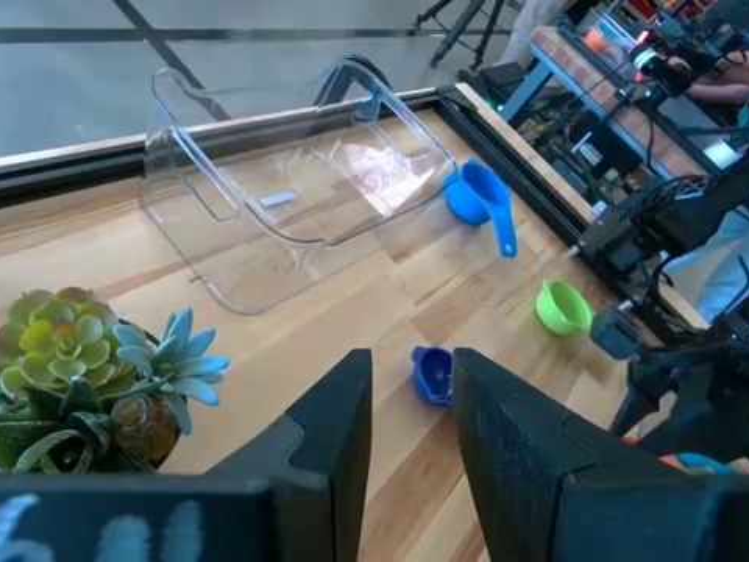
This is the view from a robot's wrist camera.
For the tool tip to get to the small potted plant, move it 14.1 centimetres left, 6.5 centimetres down and 8.6 centimetres forward.
